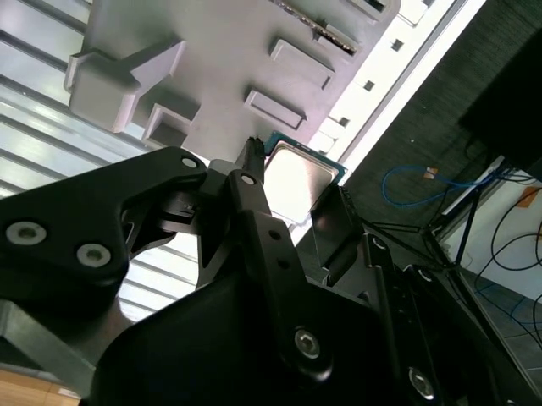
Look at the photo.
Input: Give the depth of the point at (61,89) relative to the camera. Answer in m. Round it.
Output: Close to 0.31 meters.
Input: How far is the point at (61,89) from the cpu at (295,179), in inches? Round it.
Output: It's about 11 inches.
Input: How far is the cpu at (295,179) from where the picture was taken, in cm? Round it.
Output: Somewhere near 15 centimeters.
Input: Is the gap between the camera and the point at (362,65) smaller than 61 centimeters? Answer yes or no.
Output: yes
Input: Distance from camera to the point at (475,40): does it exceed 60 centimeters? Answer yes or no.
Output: yes
